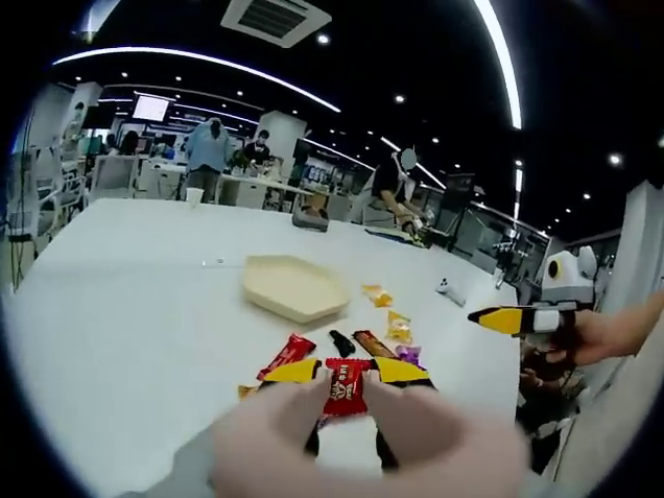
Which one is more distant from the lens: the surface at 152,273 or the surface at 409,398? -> surface at 152,273
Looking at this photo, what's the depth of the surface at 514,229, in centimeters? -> 430.0
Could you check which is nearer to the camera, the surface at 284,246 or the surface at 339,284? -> surface at 339,284
